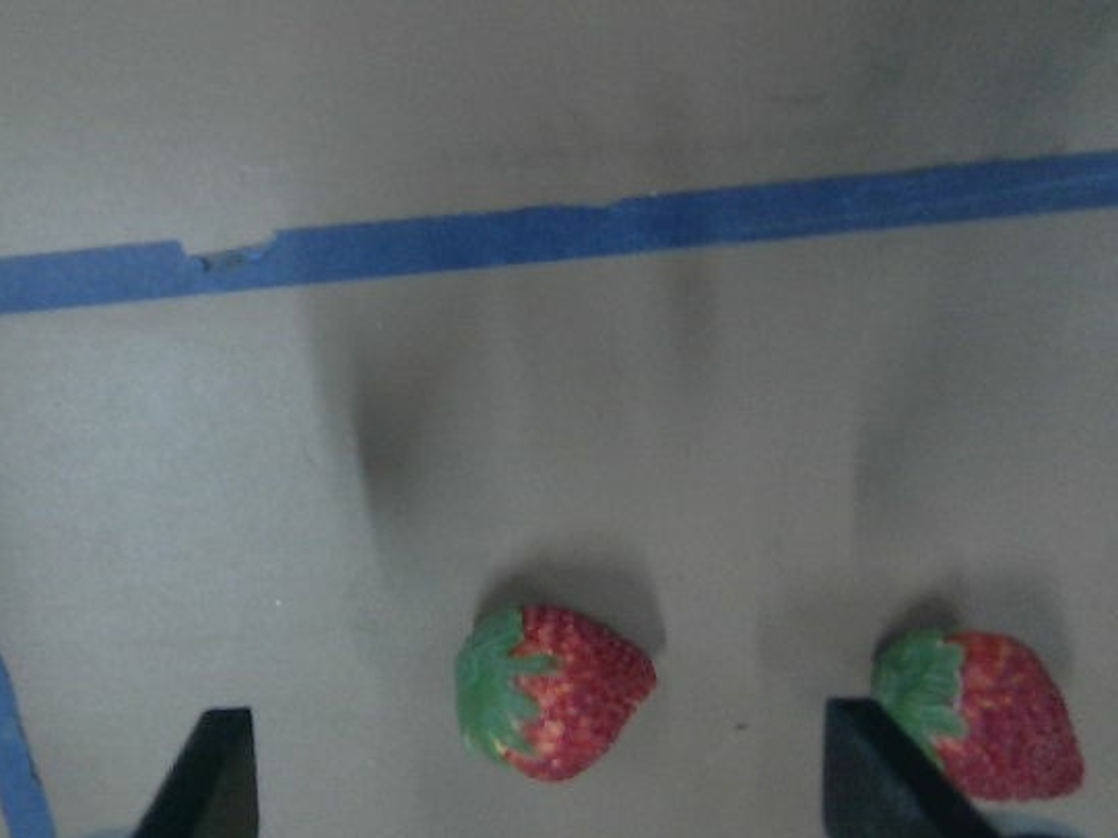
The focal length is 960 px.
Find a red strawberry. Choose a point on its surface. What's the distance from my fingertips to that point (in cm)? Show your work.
Where the fingertips would meet: at (533, 727), depth ≈ 16.0 cm
Red strawberry: at (551, 684), depth ≈ 16.7 cm
Ahead = object depth - fingertip depth = 16.7 - 16.0 = 0.7 cm
Right of the fingertips ≈ 0.4 cm
Down from the fingertips ≈ -0.5 cm
Straight-line distance = sqrt(ahead^2 + right^2 + down^2) = sqrt(0.7^2 + 0.4^2 + (-0.5)^2) = 0.9 cm
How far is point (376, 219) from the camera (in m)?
0.161
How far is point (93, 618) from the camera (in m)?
0.185
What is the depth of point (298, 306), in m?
0.166
